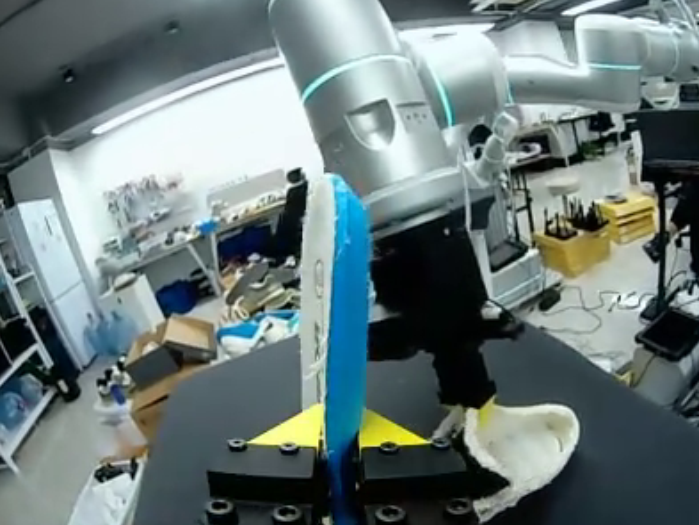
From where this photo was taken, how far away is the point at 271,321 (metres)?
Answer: Maybe 1.349 metres.
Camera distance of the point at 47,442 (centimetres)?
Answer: Maybe 192.3 centimetres.
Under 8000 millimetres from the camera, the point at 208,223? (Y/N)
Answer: Y
